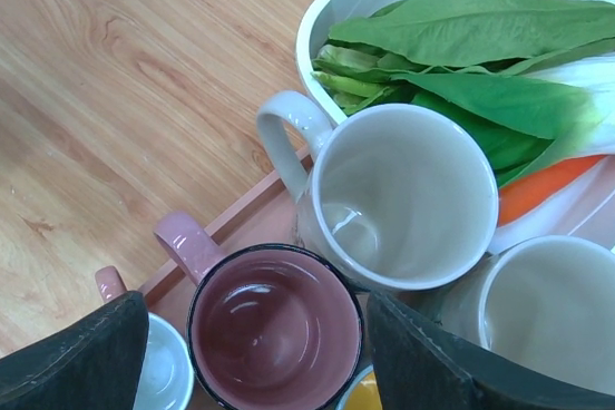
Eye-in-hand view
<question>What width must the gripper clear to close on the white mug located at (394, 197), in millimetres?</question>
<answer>approx. 90 mm</answer>
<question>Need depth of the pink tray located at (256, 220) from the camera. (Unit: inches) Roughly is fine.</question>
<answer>approx. 14 in</answer>
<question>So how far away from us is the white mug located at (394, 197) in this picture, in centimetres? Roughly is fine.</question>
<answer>approx. 32 cm</answer>
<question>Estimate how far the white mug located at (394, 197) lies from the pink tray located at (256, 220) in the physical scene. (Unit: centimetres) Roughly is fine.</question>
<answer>approx. 10 cm</answer>
